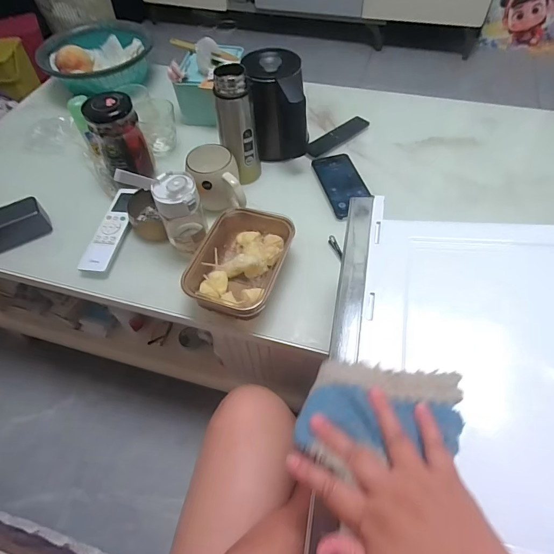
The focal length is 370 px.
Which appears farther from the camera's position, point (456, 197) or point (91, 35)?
point (91, 35)

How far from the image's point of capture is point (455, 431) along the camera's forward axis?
0.962 ft

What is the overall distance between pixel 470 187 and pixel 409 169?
11.5cm

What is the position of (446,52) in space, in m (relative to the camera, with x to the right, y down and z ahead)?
(0.831, -1.097, 1.827)

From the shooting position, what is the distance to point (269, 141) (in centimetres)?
74.1

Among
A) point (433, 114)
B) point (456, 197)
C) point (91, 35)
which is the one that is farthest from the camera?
point (91, 35)

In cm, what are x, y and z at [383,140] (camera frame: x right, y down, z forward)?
(22.6, -29.1, 79.4)

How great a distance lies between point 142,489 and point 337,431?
2.290 ft

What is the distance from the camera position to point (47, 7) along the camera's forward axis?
6.138 feet

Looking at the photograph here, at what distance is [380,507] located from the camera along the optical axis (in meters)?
0.25

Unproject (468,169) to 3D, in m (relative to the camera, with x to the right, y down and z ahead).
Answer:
(0.366, -0.206, 0.714)

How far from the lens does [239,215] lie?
0.60 m

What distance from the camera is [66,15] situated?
6.333 ft

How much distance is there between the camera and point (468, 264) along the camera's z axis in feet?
1.20

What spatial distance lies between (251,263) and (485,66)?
6.259ft

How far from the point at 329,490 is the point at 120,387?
0.83m

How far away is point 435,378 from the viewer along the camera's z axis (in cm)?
31.7

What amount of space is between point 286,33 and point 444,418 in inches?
85.24

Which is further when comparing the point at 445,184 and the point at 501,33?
the point at 501,33

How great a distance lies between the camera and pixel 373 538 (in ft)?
0.80

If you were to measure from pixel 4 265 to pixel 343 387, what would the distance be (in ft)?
2.03

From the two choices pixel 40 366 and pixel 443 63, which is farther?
pixel 443 63

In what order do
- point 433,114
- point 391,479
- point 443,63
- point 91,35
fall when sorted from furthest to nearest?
point 443,63, point 91,35, point 433,114, point 391,479
